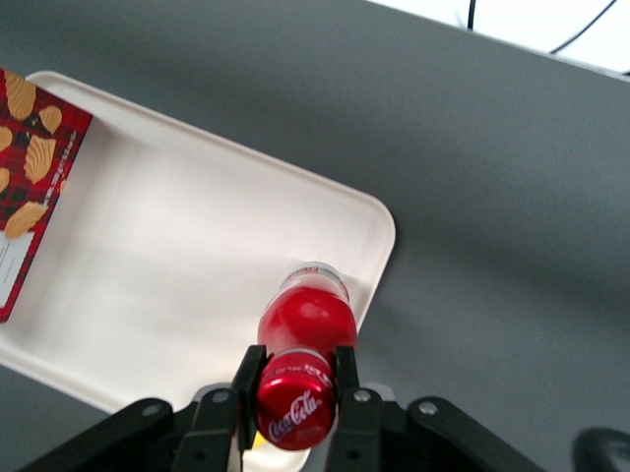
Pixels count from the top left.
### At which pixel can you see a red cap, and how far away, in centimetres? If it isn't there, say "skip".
column 295, row 406, 12.0 cm

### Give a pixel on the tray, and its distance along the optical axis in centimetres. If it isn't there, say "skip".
column 187, row 256, 35.3 cm

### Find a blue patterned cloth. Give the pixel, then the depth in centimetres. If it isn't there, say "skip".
skip

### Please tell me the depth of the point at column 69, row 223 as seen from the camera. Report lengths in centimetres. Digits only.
36.2

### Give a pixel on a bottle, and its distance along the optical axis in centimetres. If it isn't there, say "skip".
column 306, row 315, 17.2 cm

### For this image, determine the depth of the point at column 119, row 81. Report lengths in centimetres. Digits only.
36.2

